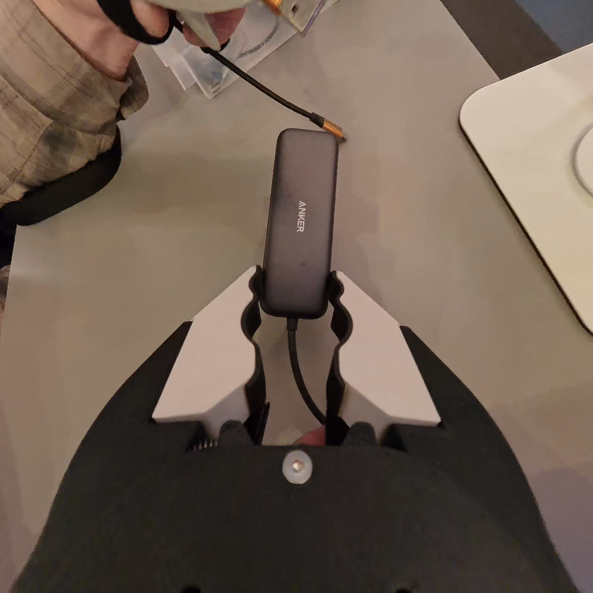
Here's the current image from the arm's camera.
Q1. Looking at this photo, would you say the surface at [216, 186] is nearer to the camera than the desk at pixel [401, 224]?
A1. No.

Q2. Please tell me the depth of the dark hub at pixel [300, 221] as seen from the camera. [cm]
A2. Around 14.8 centimeters.

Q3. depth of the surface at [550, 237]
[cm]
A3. Around 16.9 centimeters.

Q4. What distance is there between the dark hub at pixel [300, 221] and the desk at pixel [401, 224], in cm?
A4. Around 10.1 centimeters.

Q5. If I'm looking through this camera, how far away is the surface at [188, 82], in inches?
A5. Around 12.6 inches.

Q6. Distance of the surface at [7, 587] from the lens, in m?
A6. Around 0.209 meters.

